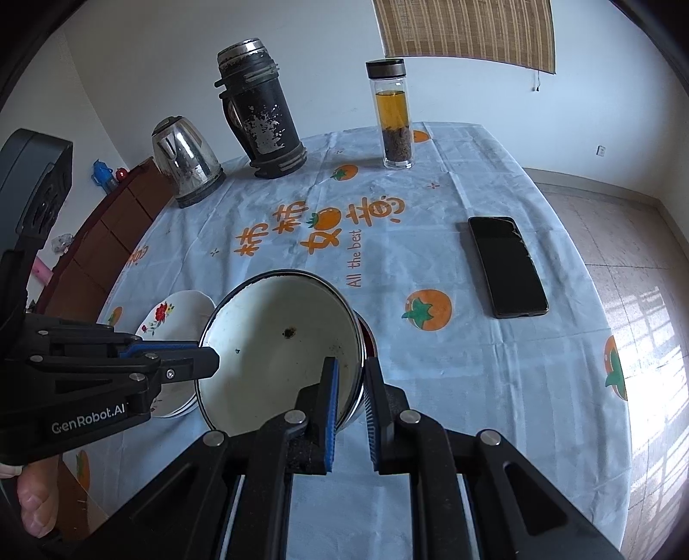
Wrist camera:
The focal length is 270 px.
Checking: how far is the surface at [147, 218] from my camera right now in mm? No need to be exact.

Roughly 1785 millimeters.

Estimate depth: the surface at [472, 85]. In mm, please. No need to be exact.

The depth is 1128 millimeters.

What's the depth to the surface at [409, 83] in mm? No need to be exact.

About 1219 millimeters from the camera.

How much distance separates the camera from the surface at [511, 195] in mm? No need to be exact.

361 millimeters.

Find the distance between the surface at [386, 293] and the camera. In mm, please. No need to be exact.

Approximately 302 millimeters.

How much farther than the surface at [443, 486] is the surface at [436, 206] from the camera in mm? No need to be exact.

The surface at [436, 206] sits 324 millimeters further back.

